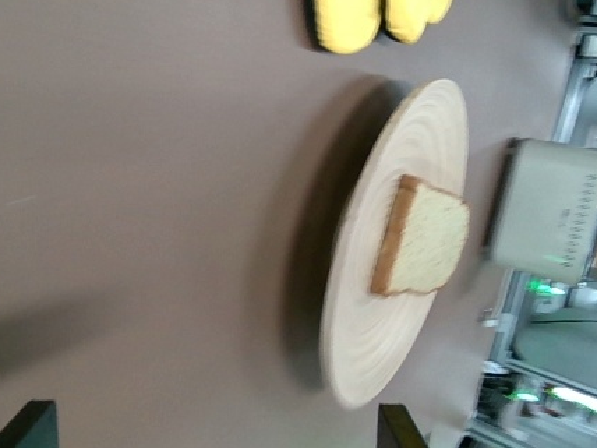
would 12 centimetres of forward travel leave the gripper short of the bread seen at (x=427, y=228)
Yes.
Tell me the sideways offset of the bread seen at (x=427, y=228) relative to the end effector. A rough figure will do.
It comes to 16 centimetres right.
